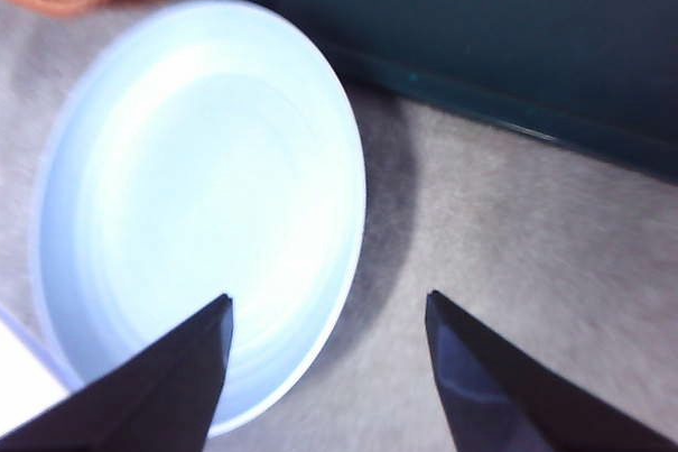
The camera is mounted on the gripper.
Prompt: What is the separation between the fingertips and the plate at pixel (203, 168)?
[A] 4 centimeters
[B] 8 centimeters
[C] 16 centimeters
[D] 2 centimeters
Response: C

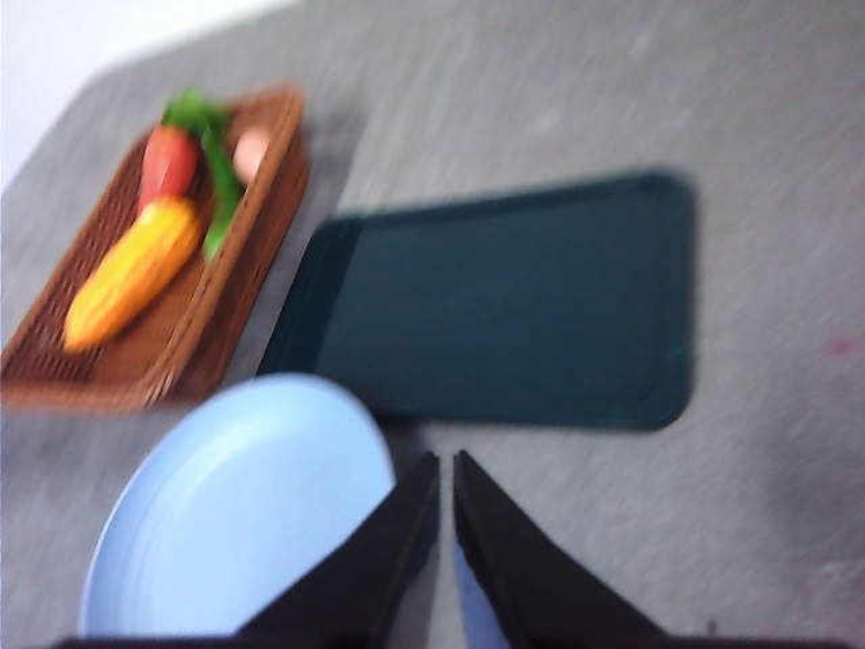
Prompt: What is the separation between the fingertips and the tray at pixel (172, 354)?
[A] 18 centimeters
[B] 30 centimeters
Response: B

